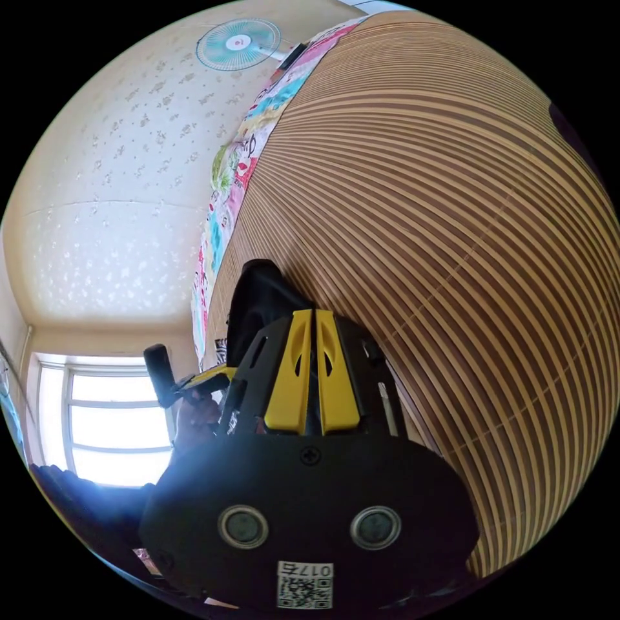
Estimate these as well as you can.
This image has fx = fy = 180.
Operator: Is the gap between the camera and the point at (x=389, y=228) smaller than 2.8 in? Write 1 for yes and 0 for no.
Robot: 0
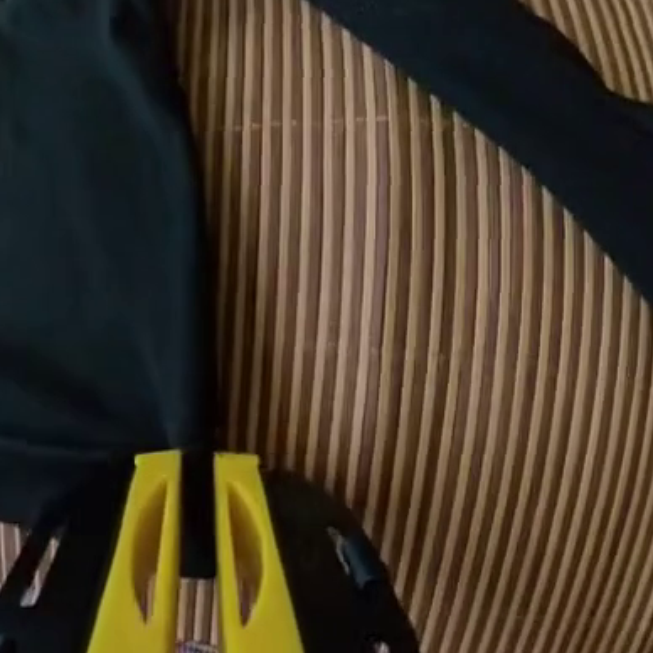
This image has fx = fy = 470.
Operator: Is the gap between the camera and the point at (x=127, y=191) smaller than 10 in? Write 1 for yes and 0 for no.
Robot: 1
